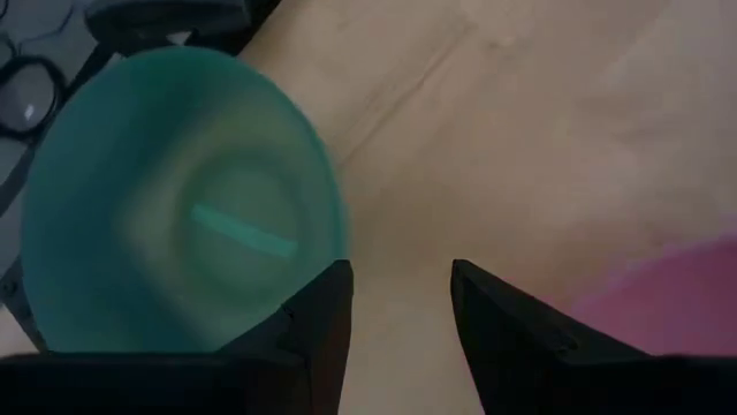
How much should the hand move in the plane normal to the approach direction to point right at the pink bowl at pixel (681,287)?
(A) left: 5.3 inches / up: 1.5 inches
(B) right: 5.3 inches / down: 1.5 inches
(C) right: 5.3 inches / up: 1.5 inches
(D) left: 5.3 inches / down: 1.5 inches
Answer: (B)
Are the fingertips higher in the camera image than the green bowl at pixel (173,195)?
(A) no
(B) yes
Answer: (A)
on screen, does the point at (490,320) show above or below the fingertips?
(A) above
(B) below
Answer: (B)
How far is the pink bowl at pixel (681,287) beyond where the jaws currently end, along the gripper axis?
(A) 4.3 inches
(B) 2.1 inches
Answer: (B)
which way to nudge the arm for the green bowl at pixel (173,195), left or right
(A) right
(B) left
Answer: (B)
